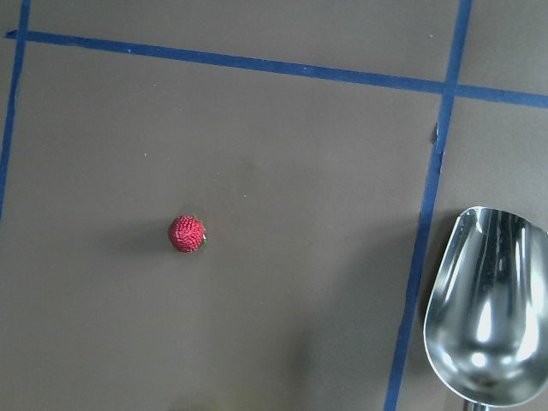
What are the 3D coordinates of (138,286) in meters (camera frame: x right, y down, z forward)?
(-0.128, 0.077, 0.370)

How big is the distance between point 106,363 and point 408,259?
0.972 ft

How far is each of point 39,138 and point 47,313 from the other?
0.170m

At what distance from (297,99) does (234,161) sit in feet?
0.254

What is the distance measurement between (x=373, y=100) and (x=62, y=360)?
14.93 inches

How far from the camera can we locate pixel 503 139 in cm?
32.2

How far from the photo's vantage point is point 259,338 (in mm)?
356

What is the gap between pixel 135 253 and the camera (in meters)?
0.370

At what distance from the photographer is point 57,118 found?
37.6 cm

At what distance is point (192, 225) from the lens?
33.7 centimetres

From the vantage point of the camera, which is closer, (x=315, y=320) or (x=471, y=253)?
(x=471, y=253)

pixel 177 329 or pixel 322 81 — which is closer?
pixel 322 81

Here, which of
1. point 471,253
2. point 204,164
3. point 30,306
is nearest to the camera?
point 471,253

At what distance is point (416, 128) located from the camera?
0.331m

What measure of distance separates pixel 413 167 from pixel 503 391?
0.182 metres

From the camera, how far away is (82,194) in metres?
0.375

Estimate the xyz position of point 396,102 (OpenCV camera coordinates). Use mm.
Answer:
(102, -86, 333)

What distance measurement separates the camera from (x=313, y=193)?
1.131 feet

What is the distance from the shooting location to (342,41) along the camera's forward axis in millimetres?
337

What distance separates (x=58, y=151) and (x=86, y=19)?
0.417 ft

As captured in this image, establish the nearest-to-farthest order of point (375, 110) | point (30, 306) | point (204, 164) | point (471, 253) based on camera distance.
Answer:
1. point (471, 253)
2. point (375, 110)
3. point (204, 164)
4. point (30, 306)

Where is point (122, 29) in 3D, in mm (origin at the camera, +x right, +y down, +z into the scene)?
(-140, -161, 364)

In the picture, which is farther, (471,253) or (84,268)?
(84,268)
